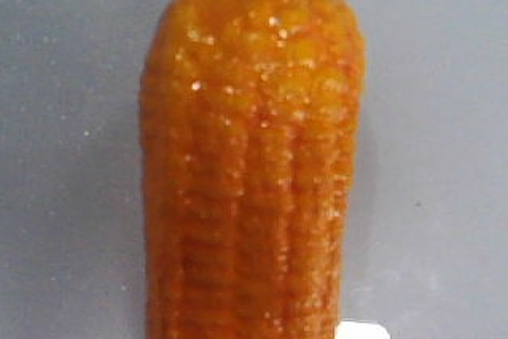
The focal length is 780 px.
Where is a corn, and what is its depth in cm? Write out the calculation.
Pixel: (252, 85)
Edges: (146, 259), (338, 278)
Apparent size = sqrt((338 - 146)^2 + (278 - 259)^2) = 193 px
Real size ≈ 3.9 cm
Depth = focal length * real size / apparent size = 780 * 3.9 / 193 = 15.8 cm
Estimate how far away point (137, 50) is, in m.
0.188
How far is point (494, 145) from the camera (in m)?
0.197
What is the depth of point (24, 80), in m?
0.187
